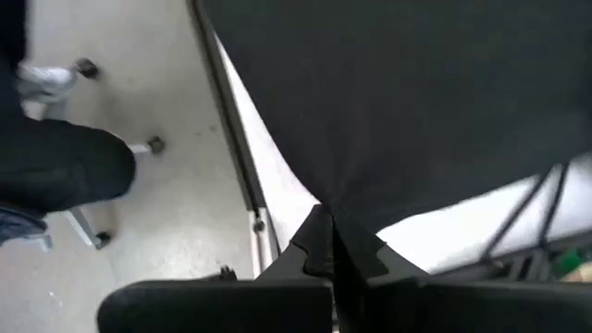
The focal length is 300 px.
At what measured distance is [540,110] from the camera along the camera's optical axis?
10.93 inches

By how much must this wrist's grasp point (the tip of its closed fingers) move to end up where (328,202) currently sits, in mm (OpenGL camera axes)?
(19, -14, -174)

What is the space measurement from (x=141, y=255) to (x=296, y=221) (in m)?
1.051

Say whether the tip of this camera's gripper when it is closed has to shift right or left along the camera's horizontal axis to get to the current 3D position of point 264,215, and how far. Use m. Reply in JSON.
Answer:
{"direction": "left", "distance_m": 0.041}

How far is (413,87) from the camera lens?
282 mm

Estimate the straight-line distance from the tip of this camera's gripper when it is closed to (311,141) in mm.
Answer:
181

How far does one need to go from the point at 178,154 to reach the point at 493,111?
103.2 cm

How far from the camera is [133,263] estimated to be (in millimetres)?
1112

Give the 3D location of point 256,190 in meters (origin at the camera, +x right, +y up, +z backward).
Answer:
(-0.038, -0.021, -0.282)

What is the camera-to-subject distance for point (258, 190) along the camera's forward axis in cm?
28.2

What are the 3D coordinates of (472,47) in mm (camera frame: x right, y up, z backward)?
(166, 114, -282)

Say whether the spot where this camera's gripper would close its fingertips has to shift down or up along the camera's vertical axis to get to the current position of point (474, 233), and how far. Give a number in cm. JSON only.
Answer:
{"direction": "down", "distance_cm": 4.4}

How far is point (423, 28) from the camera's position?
0.283 metres

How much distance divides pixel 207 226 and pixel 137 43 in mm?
729

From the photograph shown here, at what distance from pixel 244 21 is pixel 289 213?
0.190 metres

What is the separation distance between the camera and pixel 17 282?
1132 mm

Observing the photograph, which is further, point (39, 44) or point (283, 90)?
point (39, 44)

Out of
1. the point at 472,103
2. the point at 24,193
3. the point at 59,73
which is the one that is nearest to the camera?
the point at 472,103

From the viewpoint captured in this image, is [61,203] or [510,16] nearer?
[510,16]

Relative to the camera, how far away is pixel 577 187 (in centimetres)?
27.7

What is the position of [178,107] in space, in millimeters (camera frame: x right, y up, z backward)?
(-439, 220, -1097)

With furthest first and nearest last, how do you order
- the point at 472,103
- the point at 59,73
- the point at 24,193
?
the point at 59,73
the point at 24,193
the point at 472,103

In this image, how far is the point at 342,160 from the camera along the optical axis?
284 millimetres

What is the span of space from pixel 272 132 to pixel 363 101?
9.2 cm

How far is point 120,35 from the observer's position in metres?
1.103

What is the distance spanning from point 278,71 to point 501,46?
8.40 inches

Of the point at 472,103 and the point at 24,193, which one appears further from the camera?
the point at 24,193
